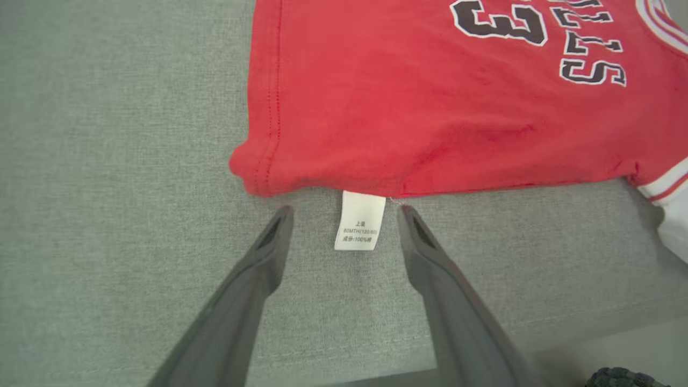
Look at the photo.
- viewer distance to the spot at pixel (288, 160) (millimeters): 134
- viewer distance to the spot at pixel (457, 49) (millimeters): 182
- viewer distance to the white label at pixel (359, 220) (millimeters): 149
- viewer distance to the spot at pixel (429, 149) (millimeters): 152
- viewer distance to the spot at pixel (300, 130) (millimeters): 148
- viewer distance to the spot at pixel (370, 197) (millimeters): 150
